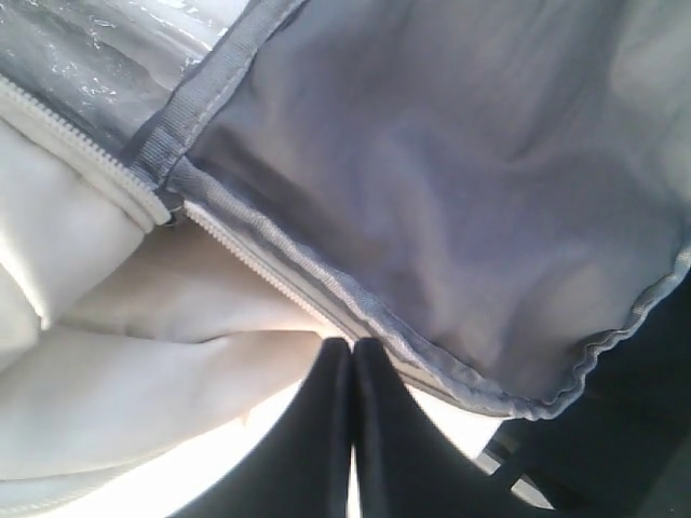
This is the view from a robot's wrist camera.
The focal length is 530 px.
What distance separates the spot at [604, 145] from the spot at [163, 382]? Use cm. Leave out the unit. 21
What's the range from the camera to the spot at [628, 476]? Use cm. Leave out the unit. 38
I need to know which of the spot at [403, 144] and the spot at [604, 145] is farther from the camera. spot at [604, 145]
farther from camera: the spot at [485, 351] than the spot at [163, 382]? yes
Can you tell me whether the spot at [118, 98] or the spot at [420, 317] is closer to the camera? spot at [420, 317]
